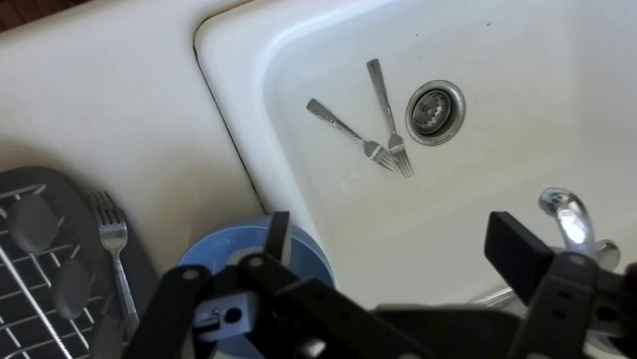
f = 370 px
What's the distance to the sink located at (487,165) from the camera position? Answer: roughly 0.674 meters
What's the distance to the counter located at (115,95) from the camera position? Answer: roughly 0.358 meters
What's the distance to the blue bowl located at (214,246) from the camera position? Answer: roughly 0.376 meters
